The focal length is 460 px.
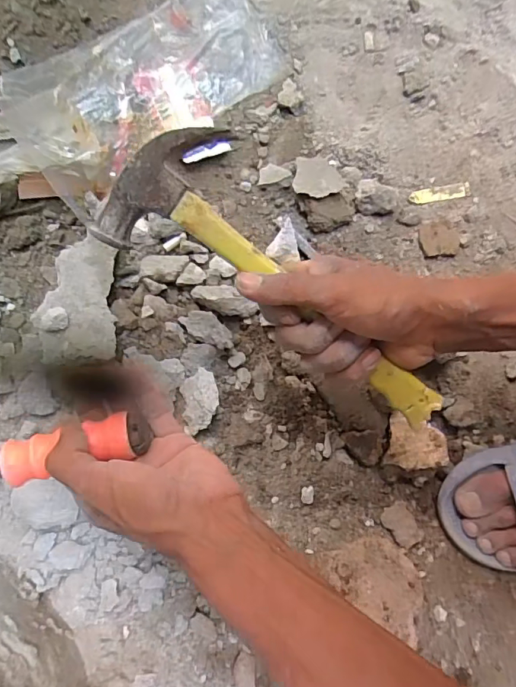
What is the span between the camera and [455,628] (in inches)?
15.70

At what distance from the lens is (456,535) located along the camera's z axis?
0.421 metres

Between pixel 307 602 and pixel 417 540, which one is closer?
pixel 307 602

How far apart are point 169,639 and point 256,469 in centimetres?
16.3

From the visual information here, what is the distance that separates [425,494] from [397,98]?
16.21 inches

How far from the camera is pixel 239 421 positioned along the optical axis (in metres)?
0.421

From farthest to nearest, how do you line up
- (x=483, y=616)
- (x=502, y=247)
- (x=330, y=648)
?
(x=502, y=247)
(x=483, y=616)
(x=330, y=648)

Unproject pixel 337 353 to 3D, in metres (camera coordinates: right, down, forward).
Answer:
(0.053, 0.007, 0.312)

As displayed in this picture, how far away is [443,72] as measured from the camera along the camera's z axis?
1.653ft

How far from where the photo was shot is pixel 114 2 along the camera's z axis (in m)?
0.522

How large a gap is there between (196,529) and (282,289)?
154 millimetres

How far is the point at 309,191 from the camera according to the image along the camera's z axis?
0.461 metres

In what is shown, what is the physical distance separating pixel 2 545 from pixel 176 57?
0.513m

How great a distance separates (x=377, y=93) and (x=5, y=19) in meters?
0.418

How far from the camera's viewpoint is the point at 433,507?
427 millimetres

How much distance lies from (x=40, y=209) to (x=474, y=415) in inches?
18.91

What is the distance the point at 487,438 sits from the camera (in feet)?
1.474

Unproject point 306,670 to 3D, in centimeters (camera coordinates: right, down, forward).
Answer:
(2.4, 16.2, 22.5)

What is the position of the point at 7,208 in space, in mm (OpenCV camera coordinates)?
(-252, -135, 464)

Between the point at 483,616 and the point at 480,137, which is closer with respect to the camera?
the point at 483,616

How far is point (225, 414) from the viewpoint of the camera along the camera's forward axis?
425mm

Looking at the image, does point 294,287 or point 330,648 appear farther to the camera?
point 294,287

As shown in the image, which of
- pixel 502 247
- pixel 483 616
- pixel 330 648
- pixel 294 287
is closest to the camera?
pixel 330 648
